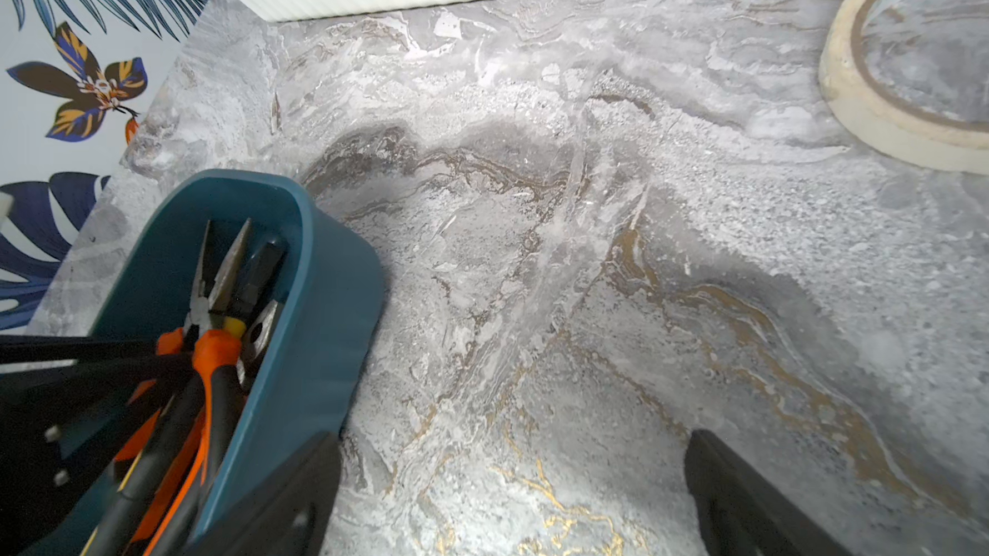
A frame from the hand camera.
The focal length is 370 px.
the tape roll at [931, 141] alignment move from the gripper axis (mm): 148 to the right; 58 up
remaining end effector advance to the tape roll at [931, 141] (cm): 7.3
